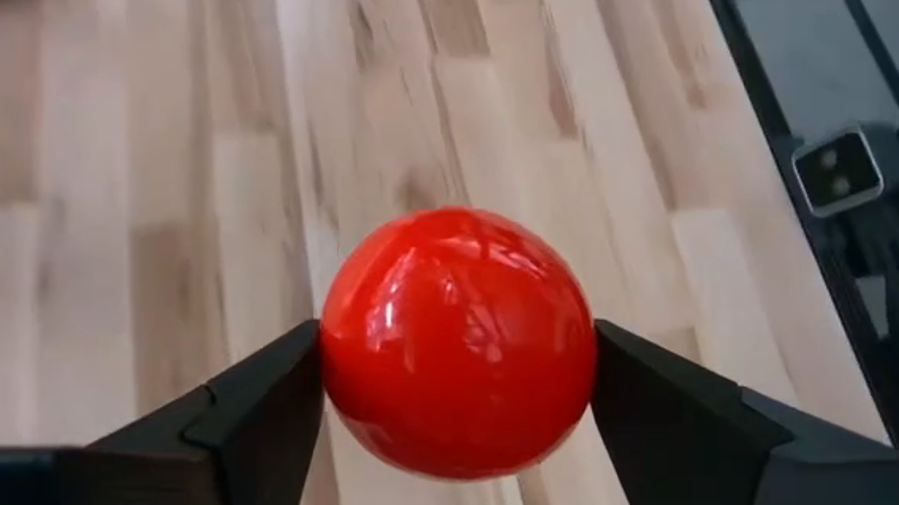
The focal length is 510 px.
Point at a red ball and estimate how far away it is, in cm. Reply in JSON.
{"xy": [458, 325], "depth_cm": 9.1}
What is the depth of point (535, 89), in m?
0.33
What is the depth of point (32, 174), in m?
0.27
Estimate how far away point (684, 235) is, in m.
0.32
